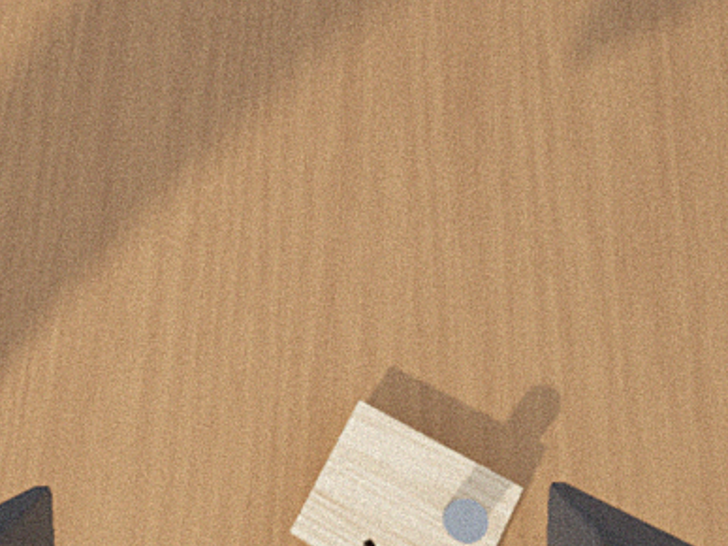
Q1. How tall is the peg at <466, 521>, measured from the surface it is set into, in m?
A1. Approximately 0.042 metres

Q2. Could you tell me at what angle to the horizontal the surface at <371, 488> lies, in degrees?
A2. Approximately 0°

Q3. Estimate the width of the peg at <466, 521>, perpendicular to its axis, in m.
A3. Approximately 0.017 metres

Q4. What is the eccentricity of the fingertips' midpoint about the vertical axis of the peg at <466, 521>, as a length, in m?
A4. Approximately 0.041 metres

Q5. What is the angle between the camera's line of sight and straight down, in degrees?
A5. Approximately 16°

